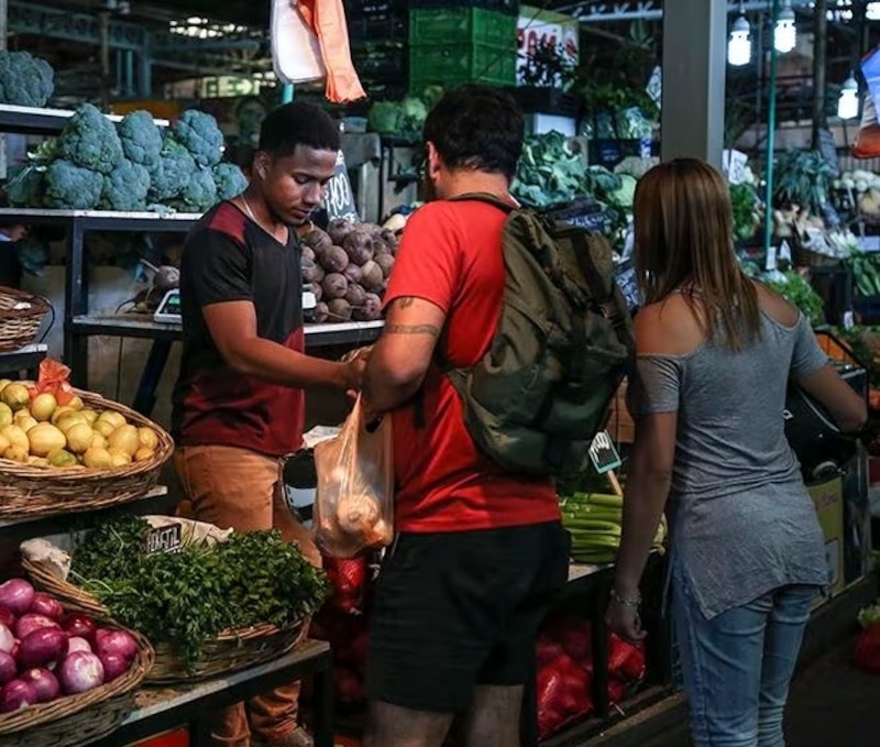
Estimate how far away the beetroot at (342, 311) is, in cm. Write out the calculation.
Edges: (327, 307), (354, 307)
Real span ~ 10.2 cm
Span in pixels = 354 - 327 = 27 px
Focal length ~ 1350 px
Distance from the camera = focal length * real span / span in pixels = 1350 * 10.2 / 27 = 510.0 cm
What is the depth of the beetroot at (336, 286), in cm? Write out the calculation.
Edges: (321, 285), (348, 285)
Real span ~ 10.6 cm
Span in pixels = 348 - 321 = 27 px
Distance from the camera = focal length * real span / span in pixels = 1350 * 10.6 / 27 = 530.0 cm
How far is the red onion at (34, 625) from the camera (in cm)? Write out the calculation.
Edges: (16, 636), (56, 622)
Real span ~ 10.1 cm
Span in pixels = sqrt((56 - 16)**2 + (636 - 622)**2) = 42 px
Distance from the camera = focal length * real span / span in pixels = 1350 * 10.1 / 42 = 324.6 cm
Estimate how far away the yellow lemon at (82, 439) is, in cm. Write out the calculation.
Edges: (80, 423), (80, 455)
Real span ~ 8.2 cm
Span in pixels = 455 - 423 = 32 px
Distance from the camera = focal length * real span / span in pixels = 1350 * 8.2 / 32 = 345.9 cm
